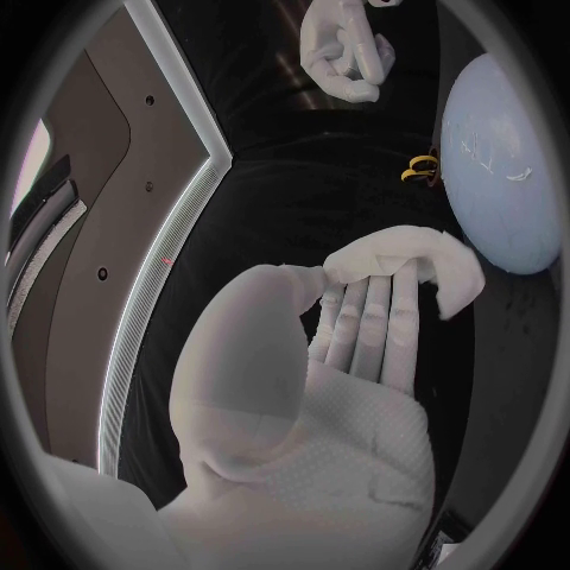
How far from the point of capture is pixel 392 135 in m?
0.758

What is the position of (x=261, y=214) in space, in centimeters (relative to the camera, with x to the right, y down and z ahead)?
(-16.1, -37.9, 100.6)

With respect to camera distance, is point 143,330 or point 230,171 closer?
point 143,330

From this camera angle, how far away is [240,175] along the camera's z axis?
4.269 ft

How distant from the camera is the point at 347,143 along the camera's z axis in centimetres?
93.7

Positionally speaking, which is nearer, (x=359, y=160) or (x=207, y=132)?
(x=359, y=160)

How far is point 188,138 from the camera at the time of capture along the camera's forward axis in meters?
1.030

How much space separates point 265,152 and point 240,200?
472mm

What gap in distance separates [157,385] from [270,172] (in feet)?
4.943

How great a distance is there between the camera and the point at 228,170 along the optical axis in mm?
1433

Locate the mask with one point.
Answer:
(409, 254)

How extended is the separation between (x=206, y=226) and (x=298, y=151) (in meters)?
0.893

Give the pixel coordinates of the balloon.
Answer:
(499, 166)

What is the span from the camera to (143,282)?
100.0 cm

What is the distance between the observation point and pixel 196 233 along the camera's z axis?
1232 millimetres

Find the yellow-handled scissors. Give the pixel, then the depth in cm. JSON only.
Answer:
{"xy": [418, 170], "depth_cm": 25.1}

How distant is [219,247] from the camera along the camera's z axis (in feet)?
3.444

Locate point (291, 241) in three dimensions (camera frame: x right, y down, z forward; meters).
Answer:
(0.026, -0.192, 0.847)

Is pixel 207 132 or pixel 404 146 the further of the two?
pixel 207 132

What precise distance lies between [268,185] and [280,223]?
354mm
